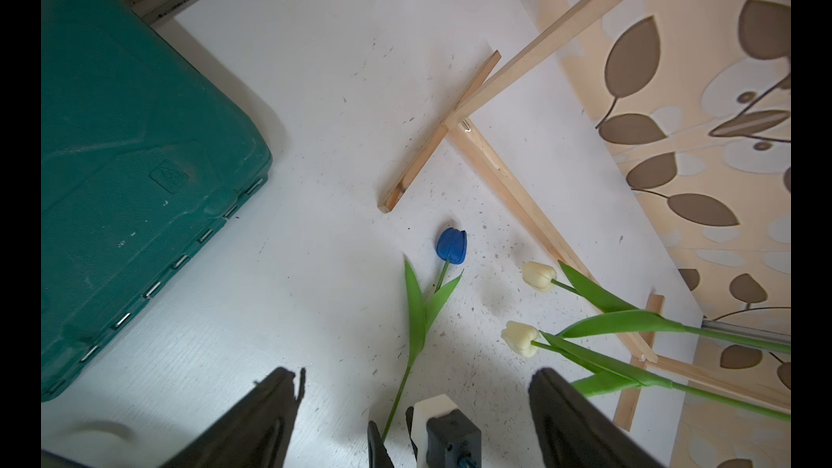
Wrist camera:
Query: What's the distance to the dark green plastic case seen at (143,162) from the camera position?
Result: Approximately 177 millimeters.
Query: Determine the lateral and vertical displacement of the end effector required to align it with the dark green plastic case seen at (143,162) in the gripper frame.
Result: Shift it 184 millimeters to the left and 48 millimeters up.
